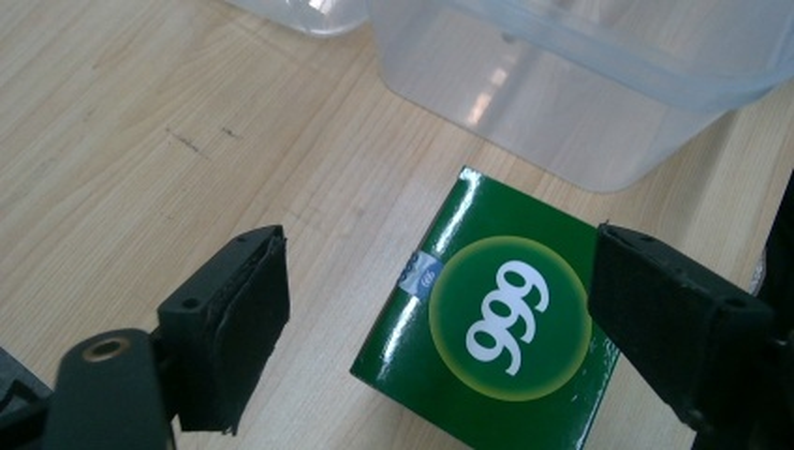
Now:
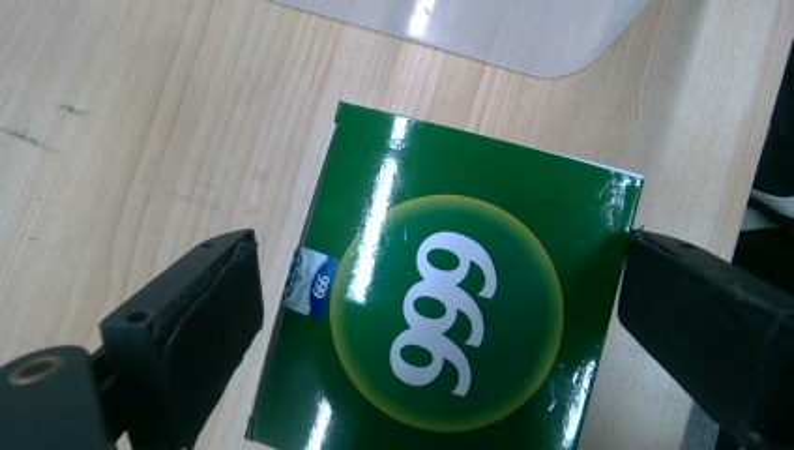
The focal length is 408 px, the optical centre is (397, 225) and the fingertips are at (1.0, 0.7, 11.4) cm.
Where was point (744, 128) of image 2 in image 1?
[738, 262]
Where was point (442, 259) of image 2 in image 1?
[514, 279]
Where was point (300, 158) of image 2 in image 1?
[392, 206]
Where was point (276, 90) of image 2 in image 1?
[384, 154]
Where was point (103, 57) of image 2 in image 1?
[264, 103]
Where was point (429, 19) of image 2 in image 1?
[509, 131]
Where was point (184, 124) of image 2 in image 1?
[309, 162]
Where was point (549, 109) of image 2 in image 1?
[588, 214]
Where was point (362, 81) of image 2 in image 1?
[450, 162]
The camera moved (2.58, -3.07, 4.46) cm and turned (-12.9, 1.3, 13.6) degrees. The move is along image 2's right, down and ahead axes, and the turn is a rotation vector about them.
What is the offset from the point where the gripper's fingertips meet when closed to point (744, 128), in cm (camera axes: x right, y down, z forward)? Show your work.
In image 1: (738, 262)
Lens distortion: small
Without the rotation = (738, 262) rotated by (12.9, -1.3, -13.6) degrees = (720, 89)
Parallax in y = 89 - 128 = -39 px
Pixels from centre = 89 - 225 = -136 px
Depth = (focal length * move down - pixels from centre * move ahead) / parallax = (408 * (-3.07) - (-136) * 4.46) / (-39) = (-1252.56 - (-606.56)) / (-39) = -646 / (-39) = 16.6 cm
Right of the camera ≈ 14.3 cm
Down from the camera ≈ -4.0 cm
From the fingertips = (right, down, depth) - fingertips = (14.3, -4.0, 16.6) - (1.0, 0.7, 11.4) = (13.3, -4.7, 5.2) cm
Is that point where the fingertips would close? no
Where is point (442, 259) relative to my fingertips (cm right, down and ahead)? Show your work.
In image 1: (514, 279)
Lens distortion: small
Without the rotation = (514, 279) rotated by (12.9, -1.3, -13.6) degrees = (503, 160)
Parallax in y = 160 - 259 = -99 px
Pixels from centre = 160 - 225 = -65 px
Depth = (focal length * move down - pixels from centre * move ahead) / parallax = (408 * (-3.07) - (-65) * 4.46) / (-99) = (-1252.56 - (-289.9)) / (-99) = -962.66 / (-99) = 9.7 cm
Right of the camera = (x - centre x) * depth / focal length = (442 - 397) * 9.7 / 408 = 1.1 cm
Down from the camera = (y - centre y) * depth / focal length = (259 - 225) * 9.7 / 408 = 0.8 cm
From the fingertips = (right, down, depth) - fingertips = (1.1, 0.8, 9.7) - (1.0, 0.7, 11.4) = (0.1, 0.1, -1.7) cm
Is that point where the fingertips would close? yes
